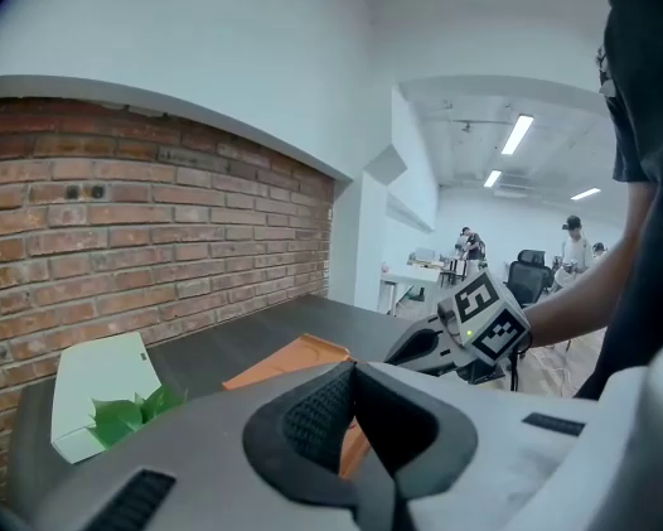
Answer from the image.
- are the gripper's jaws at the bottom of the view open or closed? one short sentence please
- the jaws look closed, with their tips meeting or nearly so.
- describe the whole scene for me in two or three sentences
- a gripper points over a dark tabletop with a pale green box, some green leaves and an orange tray-like object on it, next to a brick wall. on the right, someone in dark clothes is holding another gripper device with black and white square markers. behind them is a bright white room with desks, office chairs and a few other people.
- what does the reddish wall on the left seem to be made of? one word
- brick
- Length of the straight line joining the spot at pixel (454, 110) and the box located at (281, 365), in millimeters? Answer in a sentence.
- From the spot at pixel (454, 110) to the box located at (281, 365) it is 3575 millimetres.
